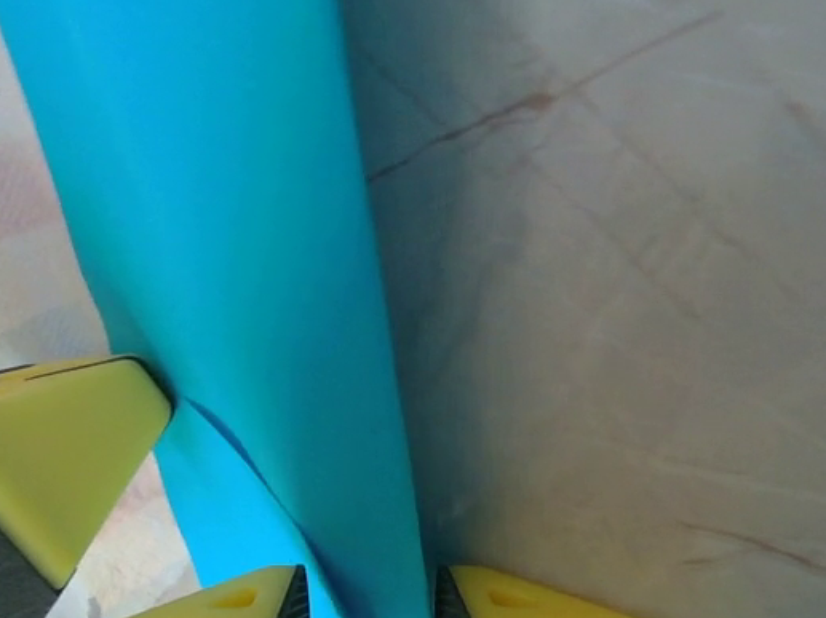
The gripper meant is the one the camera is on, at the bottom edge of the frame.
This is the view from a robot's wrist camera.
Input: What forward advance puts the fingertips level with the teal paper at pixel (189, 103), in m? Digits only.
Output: 0.019
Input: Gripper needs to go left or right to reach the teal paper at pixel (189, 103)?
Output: left
